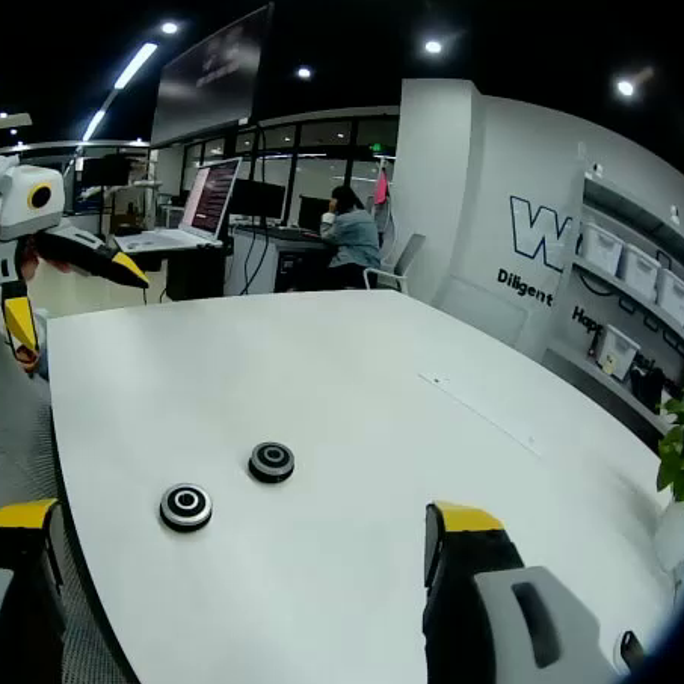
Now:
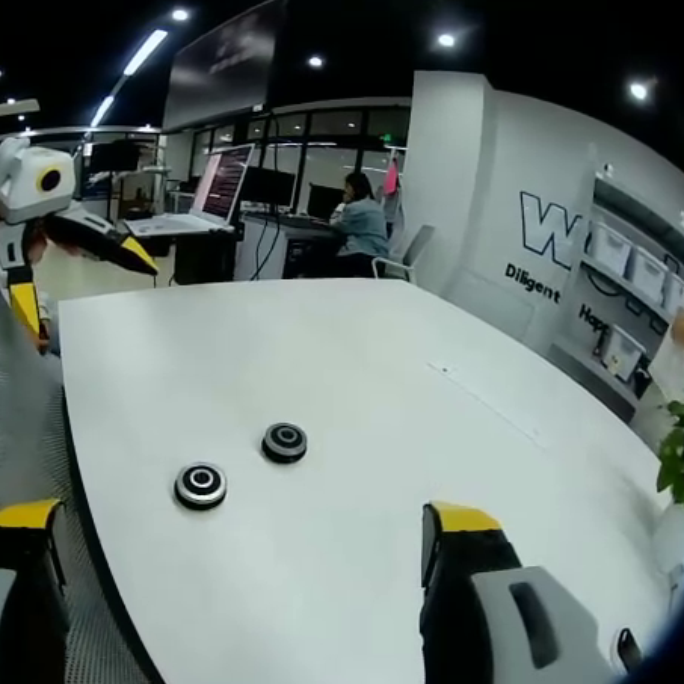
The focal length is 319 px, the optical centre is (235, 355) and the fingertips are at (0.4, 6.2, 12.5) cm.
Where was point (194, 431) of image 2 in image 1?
[181, 450]
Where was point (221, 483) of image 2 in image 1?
[206, 505]
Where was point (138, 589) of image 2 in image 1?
[124, 610]
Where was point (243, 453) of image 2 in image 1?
[230, 473]
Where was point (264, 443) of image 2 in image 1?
[251, 463]
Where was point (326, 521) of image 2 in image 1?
[315, 539]
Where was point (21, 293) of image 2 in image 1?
[17, 307]
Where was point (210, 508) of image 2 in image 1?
[195, 530]
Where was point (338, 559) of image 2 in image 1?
[328, 576]
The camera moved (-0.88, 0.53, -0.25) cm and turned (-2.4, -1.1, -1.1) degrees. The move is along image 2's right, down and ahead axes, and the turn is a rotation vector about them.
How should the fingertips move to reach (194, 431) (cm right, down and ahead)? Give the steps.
In image 1: (181, 450)
Lens distortion: small
Corrected for the turn = (181, 450) rotated by (2.4, 1.1, 1.1) degrees = (186, 434)
Disparity in x = 186 − 194 = -8 px, too small to triangulate
Depth by eye ≈ 32.1 cm
Right of the camera ≈ -4.3 cm
Down from the camera ≈ 7.8 cm
From the fingertips = (right, down, depth) − fingertips = (-4.3, 7.8, 32.1) − (0.4, 6.2, 12.5) = (-4.7, 1.6, 19.6) cm
Between the fingers? no
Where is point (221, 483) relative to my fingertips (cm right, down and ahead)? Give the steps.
In image 1: (206, 505)
Lens distortion: too large to triangulate
Depth by eye ≈ 24.7 cm
Right of the camera ≈ -1.2 cm
Down from the camera ≈ 10.5 cm
From the fingertips = (right, down, depth) − fingertips = (-1.2, 10.5, 24.7) − (0.4, 6.2, 12.5) = (-1.6, 4.3, 12.2) cm
Between the fingers? no
